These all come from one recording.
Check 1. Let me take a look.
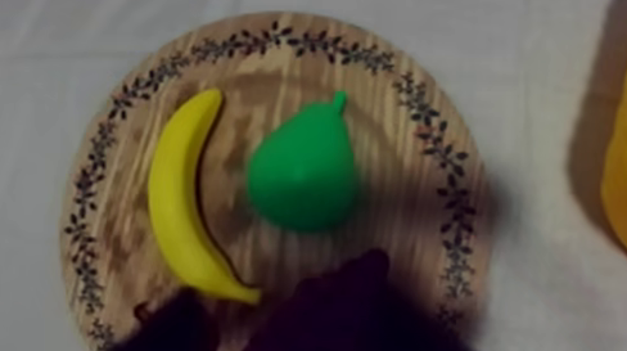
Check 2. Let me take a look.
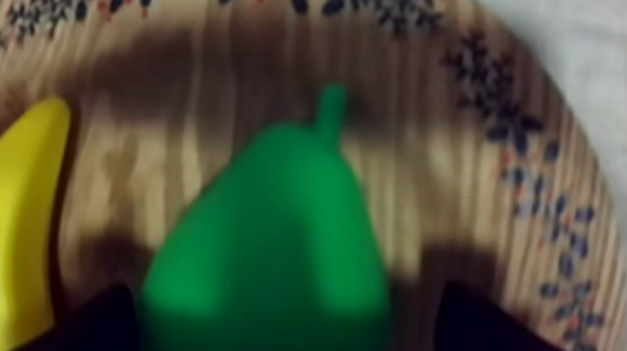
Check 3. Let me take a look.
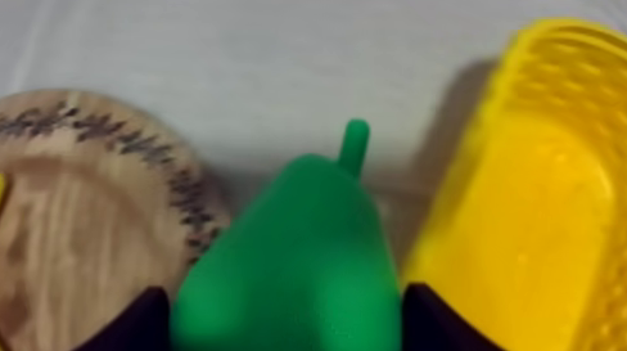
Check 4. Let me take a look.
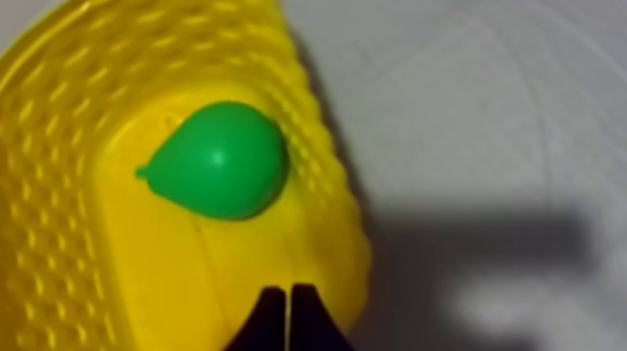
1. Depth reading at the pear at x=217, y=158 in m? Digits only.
0.250
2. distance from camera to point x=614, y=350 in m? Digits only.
0.224
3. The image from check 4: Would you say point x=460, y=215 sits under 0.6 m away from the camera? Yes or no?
Yes.
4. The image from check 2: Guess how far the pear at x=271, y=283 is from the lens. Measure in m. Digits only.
0.111
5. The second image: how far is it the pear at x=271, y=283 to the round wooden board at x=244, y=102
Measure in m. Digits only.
0.064
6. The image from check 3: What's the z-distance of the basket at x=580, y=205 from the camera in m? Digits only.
0.318
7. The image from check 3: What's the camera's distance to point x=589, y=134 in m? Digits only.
0.315
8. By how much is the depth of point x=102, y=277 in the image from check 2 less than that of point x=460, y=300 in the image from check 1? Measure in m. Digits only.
0.130
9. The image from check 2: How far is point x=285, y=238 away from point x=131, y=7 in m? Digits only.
0.095
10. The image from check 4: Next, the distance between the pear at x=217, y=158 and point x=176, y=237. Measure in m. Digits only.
0.073
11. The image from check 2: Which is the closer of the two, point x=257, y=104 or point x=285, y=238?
point x=285, y=238
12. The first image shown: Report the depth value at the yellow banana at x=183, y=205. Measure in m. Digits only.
0.312
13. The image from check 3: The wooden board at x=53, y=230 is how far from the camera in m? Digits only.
0.294
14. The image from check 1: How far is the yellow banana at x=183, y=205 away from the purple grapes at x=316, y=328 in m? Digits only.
0.117
